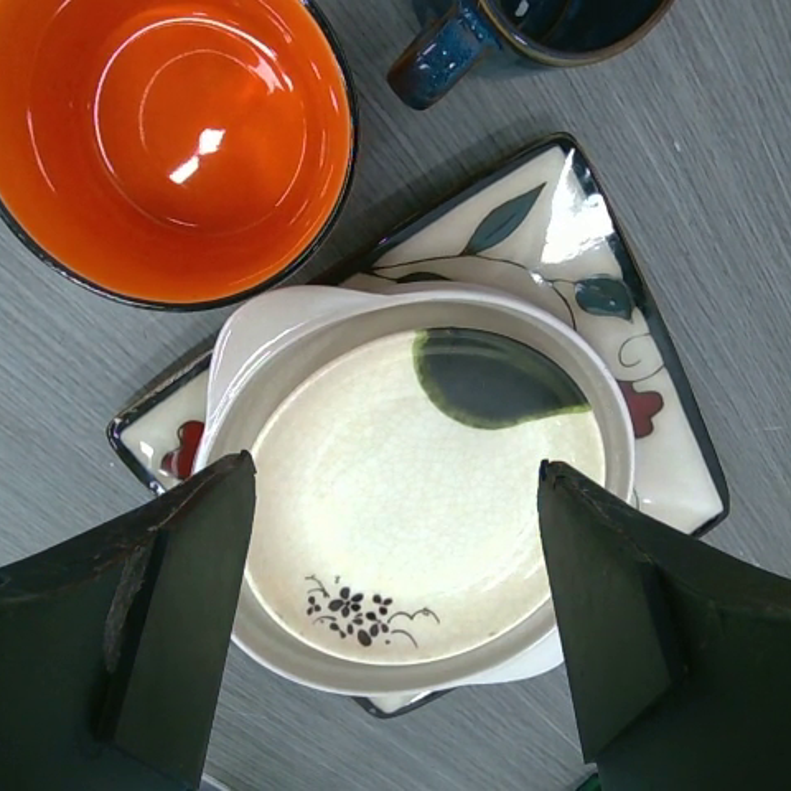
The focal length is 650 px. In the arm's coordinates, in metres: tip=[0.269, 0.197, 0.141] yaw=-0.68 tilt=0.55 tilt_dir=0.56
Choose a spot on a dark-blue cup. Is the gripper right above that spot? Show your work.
Dark-blue cup: at (449, 42)
Spot straight below the gripper: (351, 363)
Offset right in the picture ≈ 0.022 m
Offset up in the picture ≈ 0.096 m
Picture right, in the arm's axes = (cos(yaw), sin(yaw)) = (cos(-0.68), sin(-0.68)) = (0.778, -0.629)
Picture up, in the arm's axes = (-sin(yaw), cos(yaw)) = (0.629, 0.778)
Move = offset right * picture right + offset up * picture up = 0.022 * (0.778, -0.629) + 0.096 * (0.629, 0.778) = (0.077, 0.061) m
Target = tip + move = (0.269, 0.197) + (0.077, 0.061) = (0.346, 0.258) m
Distance to move = sqrt(0.077^2 + 0.061^2) = 0.098 m
Lined up (within 0.02 m)? 0.098 >= 0.02, so no
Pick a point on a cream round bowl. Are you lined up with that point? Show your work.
Cream round bowl: at (289, 333)
Spot straight below the gripper: (351, 363)
Offset right in the picture ≈ -0.021 m
Offset up in the picture ≈ 0.012 m
Picture right, in the arm's axes = (cos(yaw), sin(yaw)) = (cos(-0.68), sin(-0.68)) = (0.778, -0.629)
Picture up, in the arm's axes = (-sin(yaw), cos(yaw)) = (0.629, 0.778)
Move = offset right * picture right + offset up * picture up = -0.021 * (0.778, -0.629) + 0.012 * (0.629, 0.778) = (-0.009, 0.023) m
Target = tip + move = (0.269, 0.197) + (-0.009, 0.023) = (0.260, 0.220) m
Distance to move = sqrt((-0.009)^2 + 0.023^2) = 0.025 m
Lined up (within 0.02 m)? 0.025 >= 0.02, so no
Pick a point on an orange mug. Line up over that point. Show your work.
Orange mug: at (160, 144)
Spot straight below the gripper: (351, 363)
Offset right in the picture ≈ -0.061 m
Offset up in the picture ≈ 0.072 m
Picture right, in the arm's axes = (cos(yaw), sin(yaw)) = (cos(-0.68), sin(-0.68)) = (0.778, -0.629)
Picture up, in the arm's axes = (-sin(yaw), cos(yaw)) = (0.629, 0.778)
Move = offset right * picture right + offset up * picture up = -0.061 * (0.778, -0.629) + 0.072 * (0.629, 0.778) = (-0.002, 0.094) m
Target = tip + move = (0.269, 0.197) + (-0.002, 0.094) = (0.267, 0.291) m
Distance to move = sqrt((-0.002)^2 + 0.094^2) = 0.094 m
Already lined up (within 0.02 m)? 0.094 >= 0.02, so no
